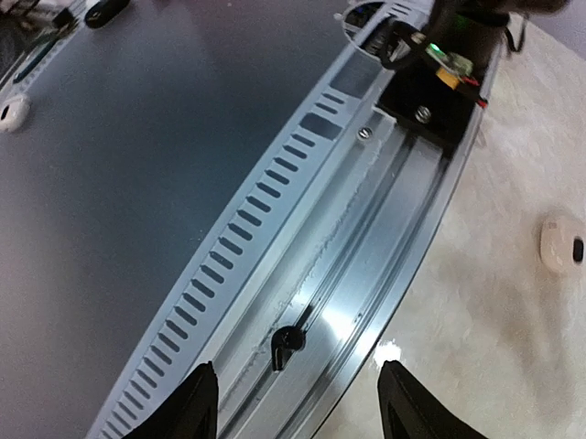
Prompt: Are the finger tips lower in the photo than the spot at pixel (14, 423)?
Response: No.

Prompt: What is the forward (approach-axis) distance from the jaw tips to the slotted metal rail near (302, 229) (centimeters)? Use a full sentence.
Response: Along where the gripper points, the separation between its tips and the slotted metal rail near (302, 229) is 12 centimeters.

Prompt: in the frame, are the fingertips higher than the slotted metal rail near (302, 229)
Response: No.

